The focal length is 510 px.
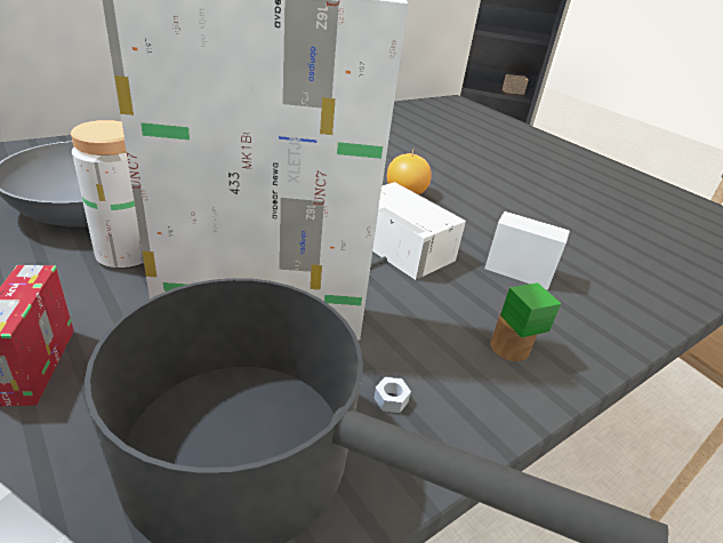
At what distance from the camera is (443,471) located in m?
0.265

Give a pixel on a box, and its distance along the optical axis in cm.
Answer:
(29, 333), 37.7 cm

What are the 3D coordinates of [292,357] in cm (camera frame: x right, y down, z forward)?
(-5.8, 7.2, 42.8)

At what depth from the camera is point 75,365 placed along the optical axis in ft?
1.408

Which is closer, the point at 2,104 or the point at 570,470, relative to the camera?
the point at 2,104

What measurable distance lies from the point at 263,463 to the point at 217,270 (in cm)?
21.7

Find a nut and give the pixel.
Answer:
(388, 400)

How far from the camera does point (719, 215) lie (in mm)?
839

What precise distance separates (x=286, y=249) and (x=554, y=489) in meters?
0.273

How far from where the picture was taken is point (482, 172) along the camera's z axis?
0.883 metres

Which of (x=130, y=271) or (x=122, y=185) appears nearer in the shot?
(x=122, y=185)

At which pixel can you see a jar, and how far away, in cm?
(107, 192), 48.8 cm

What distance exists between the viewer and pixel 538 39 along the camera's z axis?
6.206ft

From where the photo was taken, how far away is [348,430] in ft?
0.956

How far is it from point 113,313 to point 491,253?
0.417m

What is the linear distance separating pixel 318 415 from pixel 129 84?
28.2 cm

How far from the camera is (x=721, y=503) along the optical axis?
1337mm

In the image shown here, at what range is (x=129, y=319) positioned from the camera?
349mm

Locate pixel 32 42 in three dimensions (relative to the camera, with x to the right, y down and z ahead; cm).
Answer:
(-47.4, -32.9, 73.2)

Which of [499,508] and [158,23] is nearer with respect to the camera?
[499,508]
